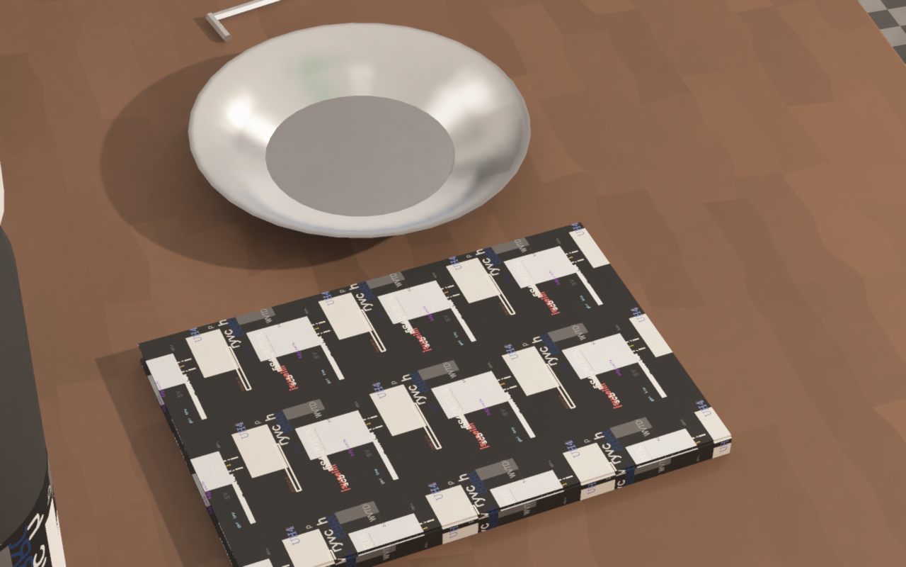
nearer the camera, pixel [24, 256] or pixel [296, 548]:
Pixel [296, 548].
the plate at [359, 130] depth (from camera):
100 cm.
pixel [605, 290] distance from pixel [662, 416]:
8 cm.
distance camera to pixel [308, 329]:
89 cm.
